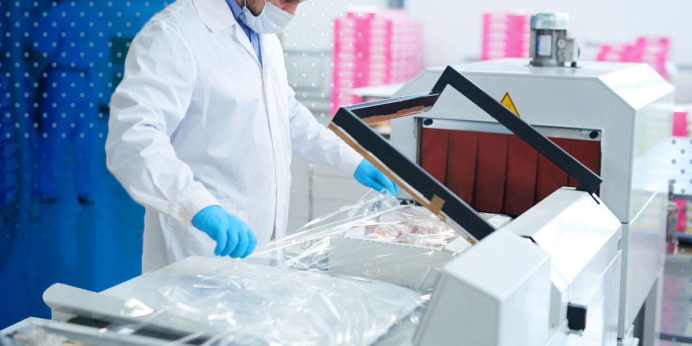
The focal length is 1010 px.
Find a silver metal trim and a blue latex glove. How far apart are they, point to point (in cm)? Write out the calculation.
Silver metal trim: at (504, 130), depth ≈ 299.8 cm
Blue latex glove: at (225, 232), depth ≈ 251.4 cm
Offset across the image ≈ 81.8 cm
Depth offset = 299.8 - 251.4 = 48.4 cm
Straight-line distance = √(offset across the image² + depth offset²) = √(81.8² + 48.4²) = 95.0 cm
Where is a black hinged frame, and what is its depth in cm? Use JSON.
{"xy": [424, 180], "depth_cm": 215.8}
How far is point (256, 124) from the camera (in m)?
3.099
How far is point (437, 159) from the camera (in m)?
3.125
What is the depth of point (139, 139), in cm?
265.7
